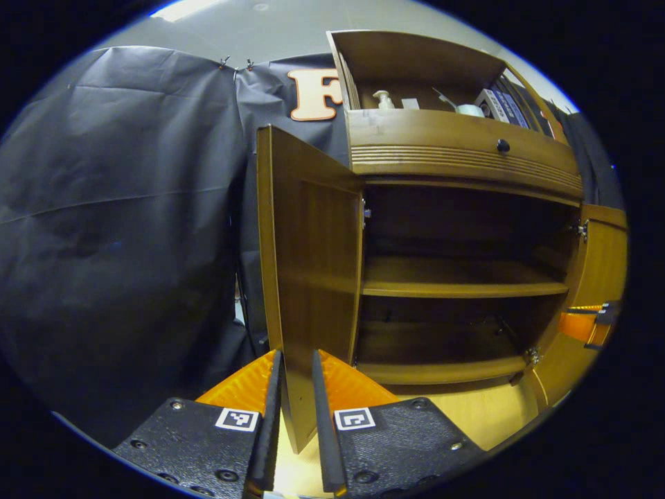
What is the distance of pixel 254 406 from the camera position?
0.219ft

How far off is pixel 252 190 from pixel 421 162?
503mm

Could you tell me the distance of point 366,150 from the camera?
327mm

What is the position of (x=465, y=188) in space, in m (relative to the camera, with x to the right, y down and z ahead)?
(0.224, -0.112, 0.309)

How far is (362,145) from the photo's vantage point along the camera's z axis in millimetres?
326

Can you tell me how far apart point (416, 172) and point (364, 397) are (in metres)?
0.339

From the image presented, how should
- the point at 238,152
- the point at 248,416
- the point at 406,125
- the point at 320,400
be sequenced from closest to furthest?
the point at 248,416, the point at 320,400, the point at 406,125, the point at 238,152

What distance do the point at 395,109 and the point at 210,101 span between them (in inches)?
26.12

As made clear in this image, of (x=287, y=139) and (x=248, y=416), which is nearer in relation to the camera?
(x=248, y=416)

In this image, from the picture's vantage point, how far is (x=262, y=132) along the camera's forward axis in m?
0.112

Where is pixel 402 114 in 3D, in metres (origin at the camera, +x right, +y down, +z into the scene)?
(0.129, -0.252, 0.295)

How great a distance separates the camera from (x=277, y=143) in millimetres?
117

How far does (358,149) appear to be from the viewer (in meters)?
0.329

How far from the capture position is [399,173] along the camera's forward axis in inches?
12.88

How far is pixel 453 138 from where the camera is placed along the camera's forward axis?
0.284 metres

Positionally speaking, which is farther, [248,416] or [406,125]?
[406,125]

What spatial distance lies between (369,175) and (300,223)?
0.808 ft

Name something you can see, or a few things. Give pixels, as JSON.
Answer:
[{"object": "black cloth wall", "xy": [111, 229]}]
